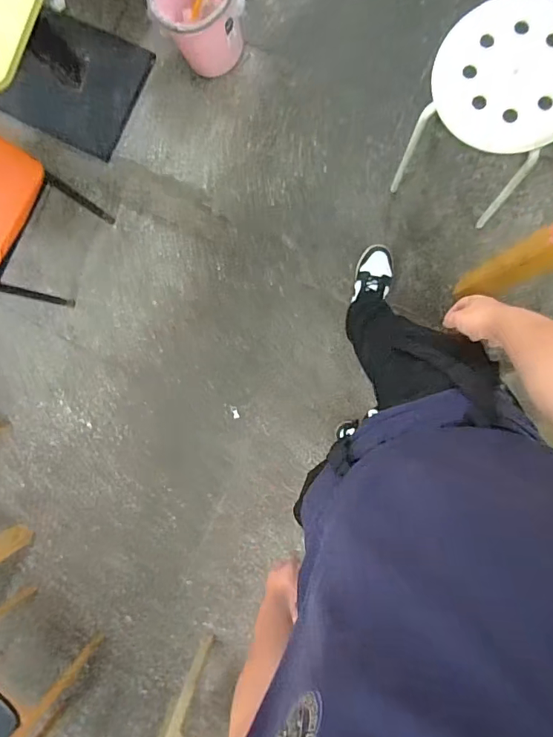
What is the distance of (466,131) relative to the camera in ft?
3.02

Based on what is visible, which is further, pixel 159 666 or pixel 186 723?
pixel 159 666

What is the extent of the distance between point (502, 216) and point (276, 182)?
2.230ft

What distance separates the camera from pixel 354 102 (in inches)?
53.24

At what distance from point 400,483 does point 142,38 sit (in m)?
1.74

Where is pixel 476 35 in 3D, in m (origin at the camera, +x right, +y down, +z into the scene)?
(0.403, -0.677, 0.908)

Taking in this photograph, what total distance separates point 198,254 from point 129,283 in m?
0.26

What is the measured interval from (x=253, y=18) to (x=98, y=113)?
1.889 feet

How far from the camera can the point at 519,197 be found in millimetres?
1294

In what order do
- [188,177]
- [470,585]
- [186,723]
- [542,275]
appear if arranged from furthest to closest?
[188,177] > [542,275] > [186,723] > [470,585]

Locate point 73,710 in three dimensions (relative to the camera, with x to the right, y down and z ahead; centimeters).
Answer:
(-72.6, 121.7, 154.5)

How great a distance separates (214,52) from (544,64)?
86.6 centimetres

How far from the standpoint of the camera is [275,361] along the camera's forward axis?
55.72 inches

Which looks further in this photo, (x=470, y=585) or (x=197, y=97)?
(x=197, y=97)

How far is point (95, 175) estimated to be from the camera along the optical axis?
1.48 m

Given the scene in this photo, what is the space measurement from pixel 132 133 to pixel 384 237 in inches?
35.66

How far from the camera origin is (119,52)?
1.43 m

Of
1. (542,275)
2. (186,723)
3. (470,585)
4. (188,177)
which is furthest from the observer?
(188,177)

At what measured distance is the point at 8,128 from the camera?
58.47 inches

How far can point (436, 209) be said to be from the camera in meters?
1.33

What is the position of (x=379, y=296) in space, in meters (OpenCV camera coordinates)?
(0.281, -0.198, 1.224)

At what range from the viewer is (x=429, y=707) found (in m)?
0.21

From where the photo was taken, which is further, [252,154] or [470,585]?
[252,154]
